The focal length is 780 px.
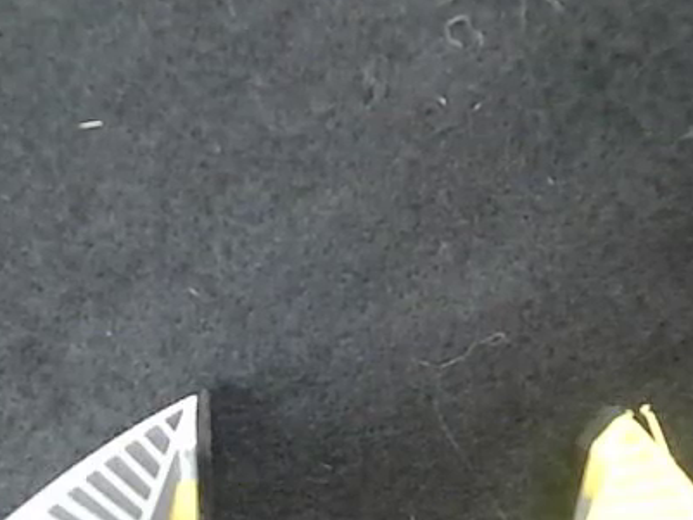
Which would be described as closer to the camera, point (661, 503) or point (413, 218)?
point (661, 503)

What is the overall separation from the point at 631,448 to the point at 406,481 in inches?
1.29

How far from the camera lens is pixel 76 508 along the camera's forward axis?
9.1 centimetres

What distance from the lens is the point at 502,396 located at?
0.406 feet

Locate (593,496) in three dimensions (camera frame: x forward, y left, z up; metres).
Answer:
(0.108, -0.032, -0.031)

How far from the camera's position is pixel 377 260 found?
0.120m

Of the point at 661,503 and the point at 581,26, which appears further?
the point at 581,26

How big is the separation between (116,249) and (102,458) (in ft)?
0.107

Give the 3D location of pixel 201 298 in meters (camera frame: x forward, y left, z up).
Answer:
(0.118, 0.022, -0.006)

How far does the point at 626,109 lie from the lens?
0.122 metres

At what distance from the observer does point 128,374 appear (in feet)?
0.388

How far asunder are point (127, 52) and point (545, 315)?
0.074 meters

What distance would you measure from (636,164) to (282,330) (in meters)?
0.057

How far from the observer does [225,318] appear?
0.390ft

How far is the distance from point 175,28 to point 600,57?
6.2 cm

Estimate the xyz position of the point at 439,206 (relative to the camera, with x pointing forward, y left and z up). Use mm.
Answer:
(121, -14, 8)

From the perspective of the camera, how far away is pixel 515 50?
0.393ft

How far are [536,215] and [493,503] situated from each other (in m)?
0.045

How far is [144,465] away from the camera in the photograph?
0.101 meters

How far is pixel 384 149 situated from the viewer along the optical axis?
0.119 metres
